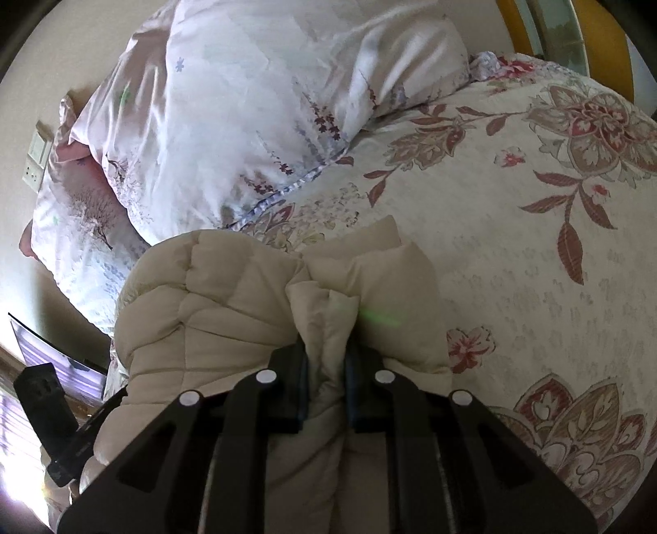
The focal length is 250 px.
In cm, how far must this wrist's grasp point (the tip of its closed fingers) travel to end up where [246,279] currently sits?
5.5

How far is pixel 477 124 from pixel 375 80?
0.106 m

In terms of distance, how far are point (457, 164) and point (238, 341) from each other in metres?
0.196

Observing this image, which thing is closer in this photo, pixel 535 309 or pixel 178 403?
pixel 178 403

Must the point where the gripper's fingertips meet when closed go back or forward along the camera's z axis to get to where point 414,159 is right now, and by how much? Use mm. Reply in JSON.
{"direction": "forward", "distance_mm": 70}

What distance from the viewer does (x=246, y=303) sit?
12.7 cm

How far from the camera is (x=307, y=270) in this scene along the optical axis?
138 mm

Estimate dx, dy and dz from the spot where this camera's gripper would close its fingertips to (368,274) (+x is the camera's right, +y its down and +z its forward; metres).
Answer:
(0.021, -0.033, 0.004)

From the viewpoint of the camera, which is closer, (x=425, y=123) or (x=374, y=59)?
(x=374, y=59)

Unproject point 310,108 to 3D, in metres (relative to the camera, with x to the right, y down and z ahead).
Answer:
(-0.016, -0.151, 0.205)

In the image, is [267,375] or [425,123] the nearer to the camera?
[267,375]

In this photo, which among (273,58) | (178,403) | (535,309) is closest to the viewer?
(178,403)

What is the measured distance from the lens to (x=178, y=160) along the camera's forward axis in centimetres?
22.8

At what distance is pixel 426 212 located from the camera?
16.6cm

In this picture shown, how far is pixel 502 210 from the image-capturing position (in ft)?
0.421

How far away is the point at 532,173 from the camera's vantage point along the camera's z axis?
0.123 metres

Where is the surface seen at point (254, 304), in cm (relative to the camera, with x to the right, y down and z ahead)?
(-3.8, 1.9, 12.7)

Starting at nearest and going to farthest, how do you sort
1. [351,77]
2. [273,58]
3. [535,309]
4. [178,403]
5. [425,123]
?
1. [178,403]
2. [535,309]
3. [273,58]
4. [351,77]
5. [425,123]

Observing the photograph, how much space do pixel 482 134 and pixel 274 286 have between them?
8.23 inches

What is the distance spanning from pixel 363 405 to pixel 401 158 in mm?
209

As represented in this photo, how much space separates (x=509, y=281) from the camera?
0.108 meters

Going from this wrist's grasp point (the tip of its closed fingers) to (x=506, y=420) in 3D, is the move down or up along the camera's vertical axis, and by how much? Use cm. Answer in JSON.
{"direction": "down", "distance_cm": 3.1}

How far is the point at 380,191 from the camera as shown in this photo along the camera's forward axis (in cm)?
20.5

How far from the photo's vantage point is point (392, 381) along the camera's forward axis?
76 mm

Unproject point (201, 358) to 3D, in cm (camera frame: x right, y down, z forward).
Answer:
(-6.8, 4.9, 11.8)

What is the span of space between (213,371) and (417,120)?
0.939 feet

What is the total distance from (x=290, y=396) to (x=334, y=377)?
0.083 ft
